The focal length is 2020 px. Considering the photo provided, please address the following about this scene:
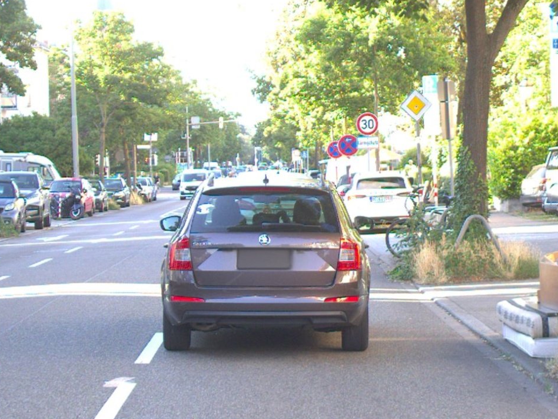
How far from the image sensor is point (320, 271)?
15743 mm

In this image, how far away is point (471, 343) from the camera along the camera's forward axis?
17956 mm

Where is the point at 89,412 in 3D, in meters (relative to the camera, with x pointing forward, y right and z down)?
(12.85, -1.20, 1.28)

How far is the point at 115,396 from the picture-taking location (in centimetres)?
1368

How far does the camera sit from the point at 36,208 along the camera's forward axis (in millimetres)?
58266

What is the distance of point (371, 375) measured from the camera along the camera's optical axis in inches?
597

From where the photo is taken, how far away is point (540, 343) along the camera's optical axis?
1630 centimetres

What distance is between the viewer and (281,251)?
15.7 metres

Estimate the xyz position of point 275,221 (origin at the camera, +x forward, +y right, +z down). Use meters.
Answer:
(15.78, -0.03, 0.09)

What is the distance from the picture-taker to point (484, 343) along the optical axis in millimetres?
17971

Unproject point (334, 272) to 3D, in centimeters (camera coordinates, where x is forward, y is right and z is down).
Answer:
(1574, 43, 49)

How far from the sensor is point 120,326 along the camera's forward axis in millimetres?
19792
